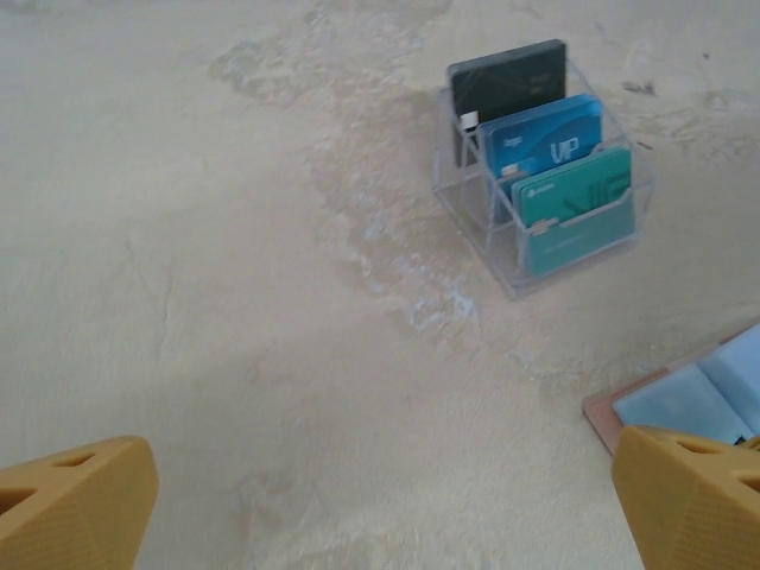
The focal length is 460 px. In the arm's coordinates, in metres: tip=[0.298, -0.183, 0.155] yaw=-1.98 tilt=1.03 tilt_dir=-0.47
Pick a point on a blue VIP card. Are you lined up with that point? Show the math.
Blue VIP card: at (526, 143)
Spot straight below the gripper: (347, 522)
Offset right in the picture ≈ 0.095 m
Offset up in the picture ≈ 0.194 m
Picture right, in the arm's axes = (cos(yaw), sin(yaw)) = (cos(-1.98), sin(-1.98)) = (-0.398, -0.917)
Picture up, in the arm's axes = (-sin(yaw), cos(yaw)) = (0.917, -0.398)
Move = offset right * picture right + offset up * picture up = 0.095 * (-0.398, -0.917) + 0.194 * (0.917, -0.398) = (0.140, -0.164) m
New position = tip + move = (0.298, -0.183) + (0.140, -0.164) = (0.438, -0.347) m
Distance to move = sqrt(0.140^2 + (-0.164)^2) = 0.216 m
Lined up (within 0.02 m)? 0.216 >= 0.02, so no
